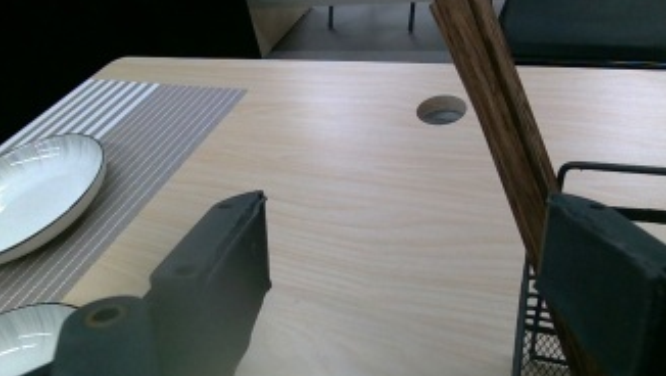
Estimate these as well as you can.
Looking at the spot at pixel (101, 109) and the spot at pixel (323, 31), the one further back is the spot at pixel (323, 31).
From the look of it, the spot at pixel (78, 95) is 66.6 centimetres from the camera.
Of the two, the spot at pixel (295, 27) and the spot at pixel (468, 66), the farther is the spot at pixel (295, 27).
From the spot at pixel (78, 95) to the spot at pixel (321, 54) it is 143.8 centimetres.
When the spot at pixel (321, 54) and the spot at pixel (654, 54) are compared by distance to the camera, the closer is the spot at pixel (654, 54).
